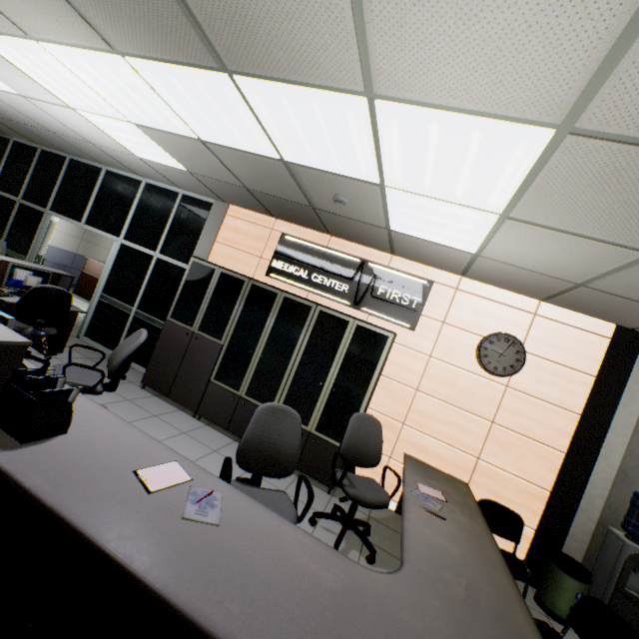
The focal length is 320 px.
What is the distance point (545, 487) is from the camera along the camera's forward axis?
12.8 feet

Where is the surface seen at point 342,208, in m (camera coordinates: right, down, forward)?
(0.27, -1.27, 3.64)

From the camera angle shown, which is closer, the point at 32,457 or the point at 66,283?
the point at 32,457

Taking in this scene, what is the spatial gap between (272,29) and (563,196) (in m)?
1.95

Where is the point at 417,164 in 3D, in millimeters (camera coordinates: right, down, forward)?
(700, -1105, 2273)

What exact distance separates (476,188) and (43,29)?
138 inches

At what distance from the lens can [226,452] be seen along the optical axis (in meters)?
4.07

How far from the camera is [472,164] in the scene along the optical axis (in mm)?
2045

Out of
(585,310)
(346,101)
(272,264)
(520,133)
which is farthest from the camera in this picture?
(272,264)

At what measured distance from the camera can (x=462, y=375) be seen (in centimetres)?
428

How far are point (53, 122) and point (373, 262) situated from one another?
525cm

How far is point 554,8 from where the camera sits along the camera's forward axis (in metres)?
1.10

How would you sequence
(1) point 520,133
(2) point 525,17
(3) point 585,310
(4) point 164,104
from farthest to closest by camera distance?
(3) point 585,310 → (4) point 164,104 → (1) point 520,133 → (2) point 525,17

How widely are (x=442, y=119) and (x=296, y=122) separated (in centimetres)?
109

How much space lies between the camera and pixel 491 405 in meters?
4.15

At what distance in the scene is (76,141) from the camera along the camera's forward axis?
17.6ft

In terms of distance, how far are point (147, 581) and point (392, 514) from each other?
367 cm

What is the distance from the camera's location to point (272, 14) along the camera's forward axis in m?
1.55

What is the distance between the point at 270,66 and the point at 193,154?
233 cm

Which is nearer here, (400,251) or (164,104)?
(164,104)

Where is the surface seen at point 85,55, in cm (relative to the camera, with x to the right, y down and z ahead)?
(-190, -214, 259)

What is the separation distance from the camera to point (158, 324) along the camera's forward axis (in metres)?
5.66

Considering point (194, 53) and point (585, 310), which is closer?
point (194, 53)
